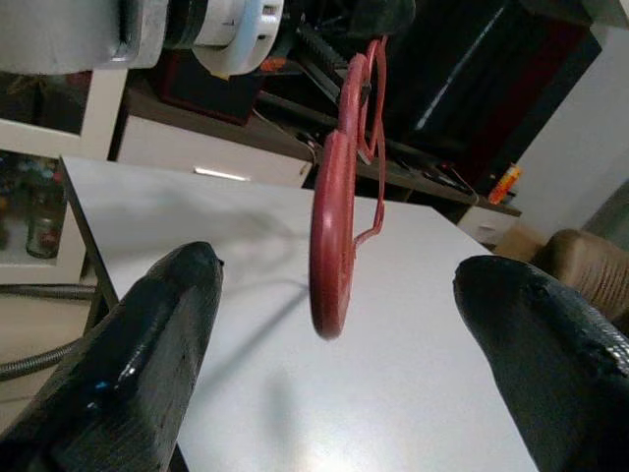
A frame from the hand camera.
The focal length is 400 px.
- the point at (410,380) depth beyond the point at (134,64): 15.1cm
- the point at (103,128) distance to camera: 88.9cm
- the point at (228,218) compared to the point at (53,237), nearer: The point at (228,218)
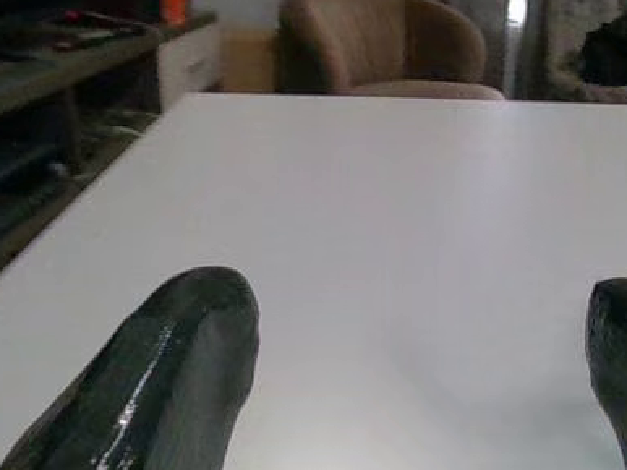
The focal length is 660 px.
- the point at (425,412) depth beyond the point at (600,375): 17.4cm
- the point at (216,414) distance to camera: 8.6cm
- the point at (456,451) compared to the point at (251,350), nearer: The point at (251,350)
